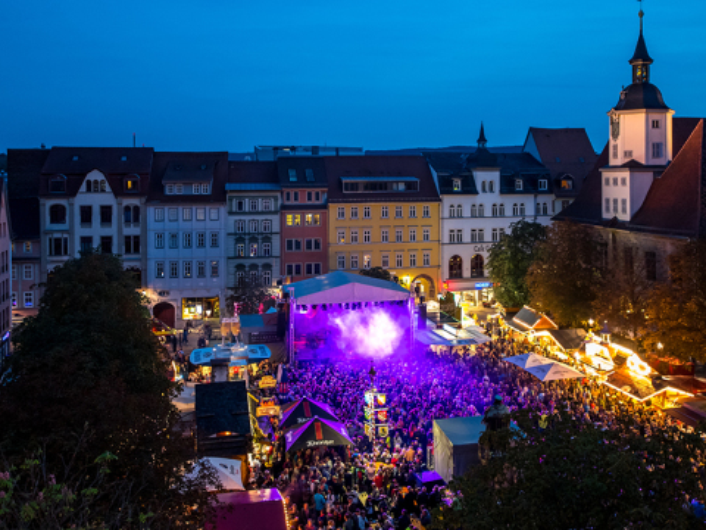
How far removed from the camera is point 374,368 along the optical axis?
3455 cm

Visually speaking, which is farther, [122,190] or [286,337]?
[122,190]

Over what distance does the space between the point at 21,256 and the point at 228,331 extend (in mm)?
16142

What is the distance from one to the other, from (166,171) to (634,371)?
124ft

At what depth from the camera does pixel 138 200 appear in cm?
5610

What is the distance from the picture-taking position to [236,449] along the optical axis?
918 inches

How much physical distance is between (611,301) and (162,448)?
29.0m

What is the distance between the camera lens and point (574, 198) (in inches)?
2474

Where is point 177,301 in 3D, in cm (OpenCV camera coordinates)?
(-1233, 253, 5604)

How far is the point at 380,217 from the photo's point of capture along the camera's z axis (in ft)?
196

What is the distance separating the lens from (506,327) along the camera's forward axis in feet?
158

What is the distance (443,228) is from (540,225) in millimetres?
9925

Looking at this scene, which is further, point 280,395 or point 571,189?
point 571,189

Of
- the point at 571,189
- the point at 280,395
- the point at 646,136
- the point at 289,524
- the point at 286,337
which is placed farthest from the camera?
the point at 571,189

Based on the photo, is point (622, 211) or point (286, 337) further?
point (622, 211)

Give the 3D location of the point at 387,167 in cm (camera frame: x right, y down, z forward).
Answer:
(271, -764, 6185)

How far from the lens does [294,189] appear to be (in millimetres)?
58038

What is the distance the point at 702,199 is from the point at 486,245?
21826 millimetres

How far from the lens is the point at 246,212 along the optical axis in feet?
188

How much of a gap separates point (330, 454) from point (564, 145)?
48.9 meters

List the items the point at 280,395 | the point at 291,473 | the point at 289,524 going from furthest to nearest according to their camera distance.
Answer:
the point at 280,395
the point at 291,473
the point at 289,524

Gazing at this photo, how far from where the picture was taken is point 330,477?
21.8m

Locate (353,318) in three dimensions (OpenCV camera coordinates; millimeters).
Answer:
(44, 2793, 41238)
